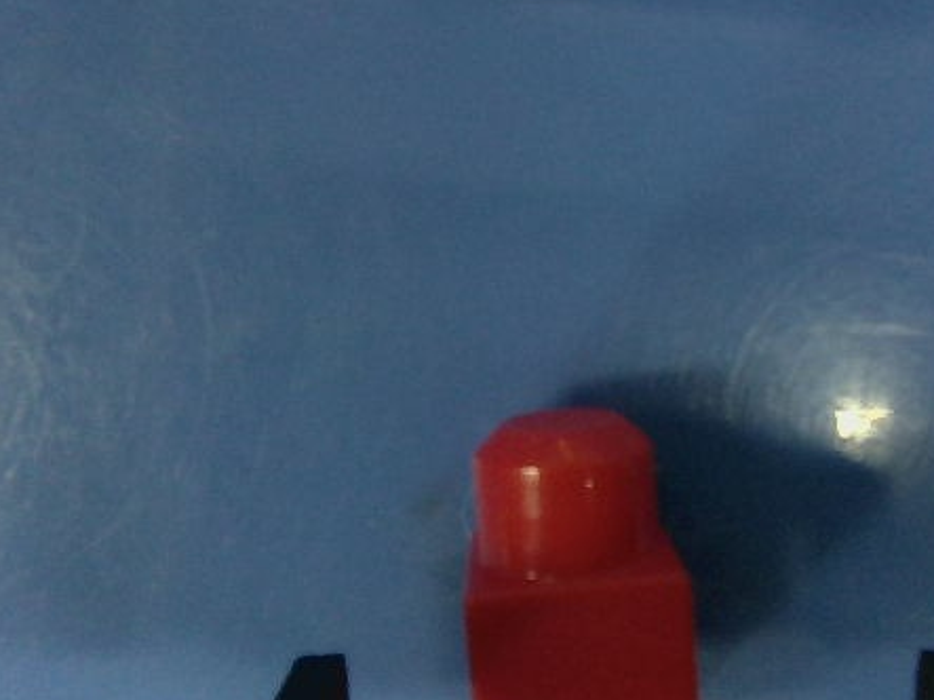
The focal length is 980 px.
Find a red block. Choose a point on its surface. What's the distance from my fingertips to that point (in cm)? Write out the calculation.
Where the fingertips would meet: pixel (637, 670), depth: about 16.0 cm
Red block: pixel (582, 658), depth: about 13.1 cm
Forward = object depth - fingertip depth = 13.1 - 16.0 = -2.9 cm
Right of the fingertips: about -0.9 cm
Down from the fingertips: about -1.2 cm
Straight-line distance = sqrt(forward^2 + right^2 + down^2) = sqrt((-2.9)^2 + (-0.9)^2 + (-1.2)^2) = 3.3 cm
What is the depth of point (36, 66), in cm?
15.0
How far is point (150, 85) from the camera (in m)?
0.15
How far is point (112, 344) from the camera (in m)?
0.15
